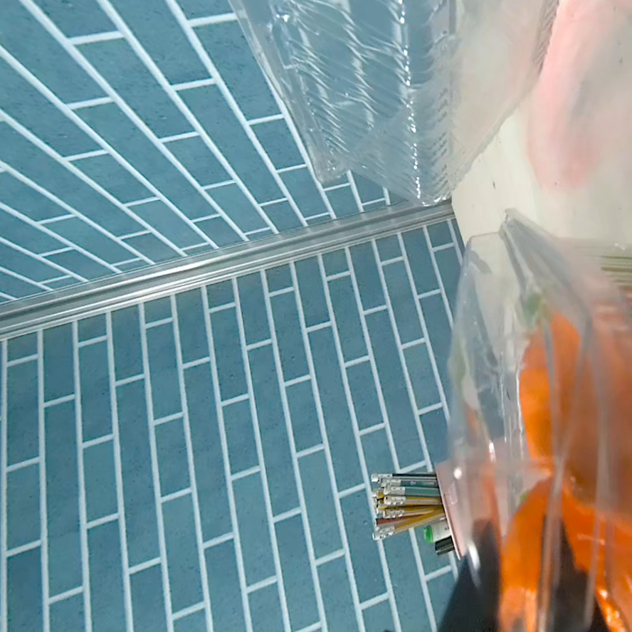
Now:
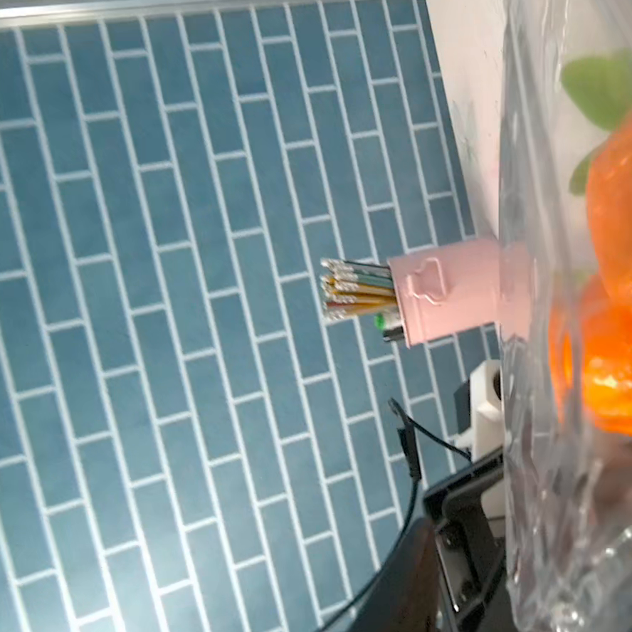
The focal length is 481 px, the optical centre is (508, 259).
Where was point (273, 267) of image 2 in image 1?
[333, 483]
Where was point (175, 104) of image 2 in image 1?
[255, 343]
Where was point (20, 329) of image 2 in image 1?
[107, 573]
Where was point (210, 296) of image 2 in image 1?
[274, 520]
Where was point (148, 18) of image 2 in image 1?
[239, 277]
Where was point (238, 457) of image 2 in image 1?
out of view
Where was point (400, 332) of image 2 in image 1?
[449, 543]
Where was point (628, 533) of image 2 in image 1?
moved
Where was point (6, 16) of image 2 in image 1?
[135, 294]
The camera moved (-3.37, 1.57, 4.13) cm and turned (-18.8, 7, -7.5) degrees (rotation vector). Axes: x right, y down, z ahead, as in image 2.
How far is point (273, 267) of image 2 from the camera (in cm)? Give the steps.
Same point in image 1: (333, 483)
Lens distortion: small, but non-square pixels can throw off triangulation
Depth by eye ≈ 61.3 cm
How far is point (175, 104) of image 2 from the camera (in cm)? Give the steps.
Same point in image 1: (255, 343)
Lens distortion: small, but non-square pixels can throw off triangulation
Depth by eye ≈ 58.3 cm
